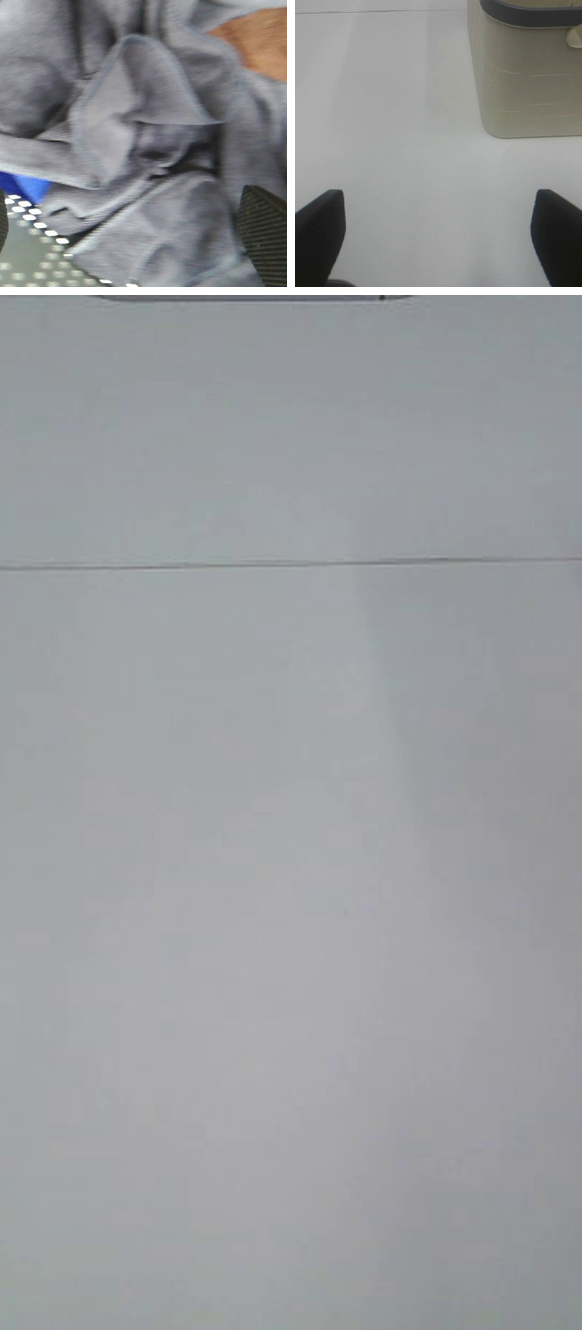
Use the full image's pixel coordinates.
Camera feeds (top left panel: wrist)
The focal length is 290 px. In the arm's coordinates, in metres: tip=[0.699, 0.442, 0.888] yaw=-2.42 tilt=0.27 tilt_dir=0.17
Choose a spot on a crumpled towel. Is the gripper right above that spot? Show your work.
Crumpled towel: at (129, 119)
Where the gripper would land: (152, 144)
Gap right in the image ≈ -0.014 m
Gap up in the image ≈ 0.022 m
Image right, in the arm's axes = (cos(yaw), sin(yaw)) = (cos(-2.42), sin(-2.42)) = (-0.751, -0.661)
Image up, in the arm's axes = (-sin(yaw), cos(yaw)) = (0.661, -0.751)
Move = gap right · image right + gap up · image up = -0.014 · (-0.751, -0.661) + 0.022 · (0.661, -0.751) = (0.025, -0.007) m
Target = tip + move = (0.699, 0.442) + (0.025, -0.007) = (0.724, 0.435) m
Length of the move = √(0.025² + (-0.007)²) = 0.026 m
Lined up (within 0.02 m)? 0.026 ≥ 0.02, so no
